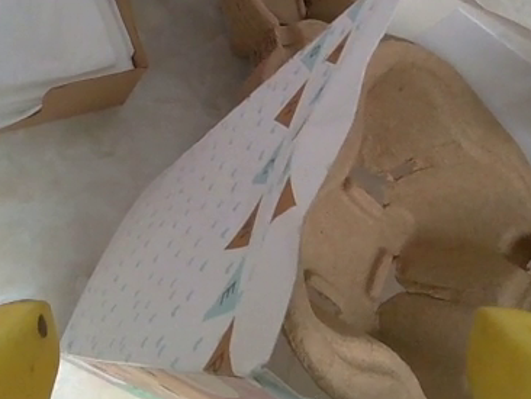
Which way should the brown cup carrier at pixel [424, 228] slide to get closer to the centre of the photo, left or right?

left

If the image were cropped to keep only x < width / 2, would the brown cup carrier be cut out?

yes

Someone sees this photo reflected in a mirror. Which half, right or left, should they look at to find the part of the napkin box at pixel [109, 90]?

right

